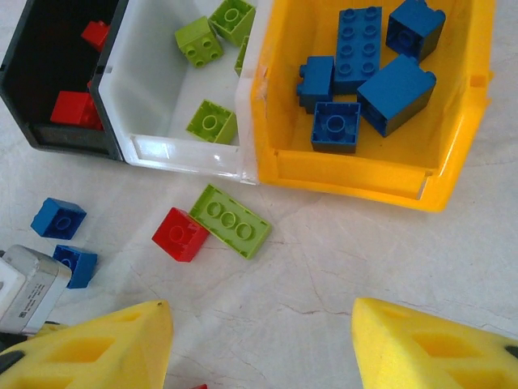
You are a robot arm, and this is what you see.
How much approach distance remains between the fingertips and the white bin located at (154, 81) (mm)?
218 millimeters
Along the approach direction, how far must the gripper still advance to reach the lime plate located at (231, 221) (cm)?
15.0 centimeters
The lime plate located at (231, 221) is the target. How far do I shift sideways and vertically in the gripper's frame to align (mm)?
21 millimeters to the left, 58 millimeters down
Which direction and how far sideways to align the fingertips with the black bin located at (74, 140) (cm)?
16.8 centimeters to the left
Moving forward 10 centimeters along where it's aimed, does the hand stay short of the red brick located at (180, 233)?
yep
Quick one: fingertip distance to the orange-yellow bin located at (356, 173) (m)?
0.131 meters
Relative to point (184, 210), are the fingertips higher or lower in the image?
lower
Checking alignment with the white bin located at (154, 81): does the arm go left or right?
left
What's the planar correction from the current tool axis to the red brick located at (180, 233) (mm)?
61 millimeters to the left, 65 millimeters down
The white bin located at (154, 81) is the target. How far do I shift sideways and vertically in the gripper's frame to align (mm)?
88 millimeters to the left, 40 millimeters up
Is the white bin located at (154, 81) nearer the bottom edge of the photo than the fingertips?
nope
